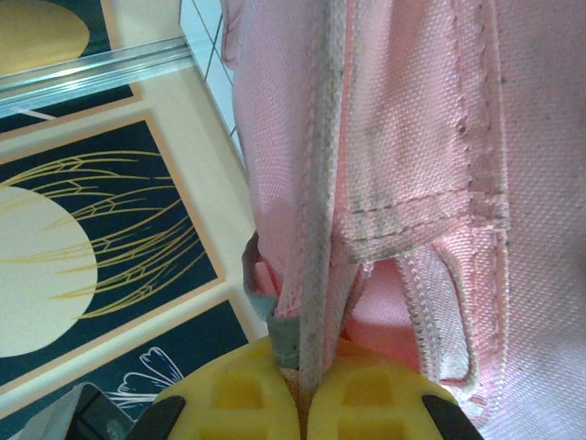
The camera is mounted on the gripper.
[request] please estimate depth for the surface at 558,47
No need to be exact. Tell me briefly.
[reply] Along the camera's viewing axis, the surface at 558,47 is 77 mm out.
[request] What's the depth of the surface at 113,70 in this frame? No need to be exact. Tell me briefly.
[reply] The surface at 113,70 appears at a camera distance of 600 mm.
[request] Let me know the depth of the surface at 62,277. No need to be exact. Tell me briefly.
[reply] The depth of the surface at 62,277 is 567 mm.
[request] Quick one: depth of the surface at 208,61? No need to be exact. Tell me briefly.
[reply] From the lens, the surface at 208,61 is about 546 mm away.
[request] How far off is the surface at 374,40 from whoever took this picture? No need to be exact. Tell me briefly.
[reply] Measured from the camera, the surface at 374,40 is 70 mm away.
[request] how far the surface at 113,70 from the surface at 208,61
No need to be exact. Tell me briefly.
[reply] Going straight from the surface at 113,70 to the surface at 208,61 covers 181 mm.
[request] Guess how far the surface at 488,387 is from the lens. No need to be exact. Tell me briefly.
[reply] The range from the camera to the surface at 488,387 is 97 mm.
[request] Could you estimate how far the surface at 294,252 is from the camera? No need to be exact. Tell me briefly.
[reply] The surface at 294,252 sits 69 mm from the camera.
